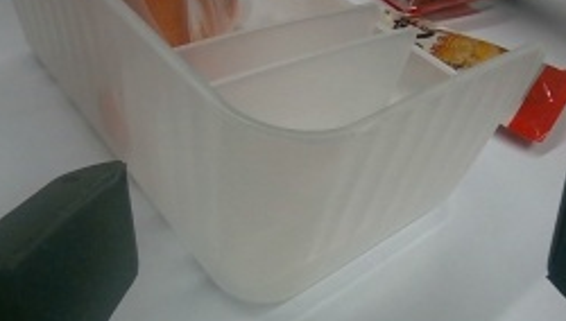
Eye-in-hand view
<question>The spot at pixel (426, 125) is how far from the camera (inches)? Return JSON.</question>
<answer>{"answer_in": 5.7}</answer>
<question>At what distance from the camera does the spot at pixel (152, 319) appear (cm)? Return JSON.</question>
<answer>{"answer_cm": 17.2}</answer>
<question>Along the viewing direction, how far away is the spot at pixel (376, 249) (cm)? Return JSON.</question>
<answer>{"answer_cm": 20.8}</answer>
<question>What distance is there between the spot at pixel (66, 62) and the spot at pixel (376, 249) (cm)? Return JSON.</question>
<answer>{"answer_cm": 15.9}</answer>
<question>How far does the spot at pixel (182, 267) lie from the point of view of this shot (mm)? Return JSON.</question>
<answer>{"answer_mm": 190}</answer>
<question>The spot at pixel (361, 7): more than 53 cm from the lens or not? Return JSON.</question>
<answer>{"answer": false}</answer>
